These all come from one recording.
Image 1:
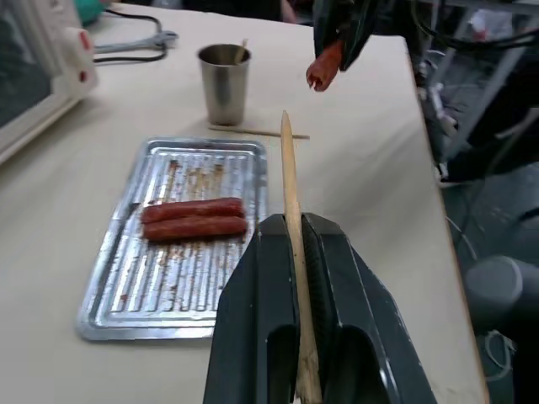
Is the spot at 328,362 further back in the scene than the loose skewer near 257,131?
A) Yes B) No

B

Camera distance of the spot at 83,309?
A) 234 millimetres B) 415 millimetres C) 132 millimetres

A

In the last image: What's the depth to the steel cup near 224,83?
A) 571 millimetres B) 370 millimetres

B

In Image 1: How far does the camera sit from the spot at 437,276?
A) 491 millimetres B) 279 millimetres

B

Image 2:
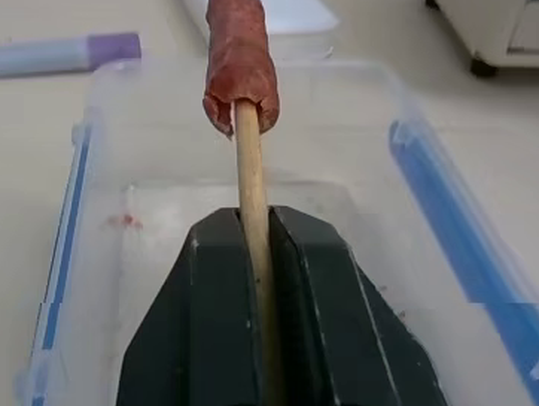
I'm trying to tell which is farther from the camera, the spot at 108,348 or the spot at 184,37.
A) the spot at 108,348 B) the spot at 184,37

B

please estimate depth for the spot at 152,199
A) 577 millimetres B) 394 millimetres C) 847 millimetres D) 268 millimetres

D

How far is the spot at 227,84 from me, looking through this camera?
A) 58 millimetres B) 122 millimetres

B

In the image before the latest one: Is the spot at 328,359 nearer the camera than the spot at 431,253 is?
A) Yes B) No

A

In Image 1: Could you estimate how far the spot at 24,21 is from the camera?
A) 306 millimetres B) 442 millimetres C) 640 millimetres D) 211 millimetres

A

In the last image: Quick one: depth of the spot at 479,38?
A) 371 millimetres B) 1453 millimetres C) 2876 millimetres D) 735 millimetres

A

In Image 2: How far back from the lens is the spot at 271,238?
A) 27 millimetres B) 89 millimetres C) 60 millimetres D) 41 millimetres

B

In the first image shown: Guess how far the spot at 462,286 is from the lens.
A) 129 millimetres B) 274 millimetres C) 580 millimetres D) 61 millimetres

B

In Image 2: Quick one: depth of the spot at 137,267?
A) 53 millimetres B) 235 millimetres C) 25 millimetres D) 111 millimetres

B

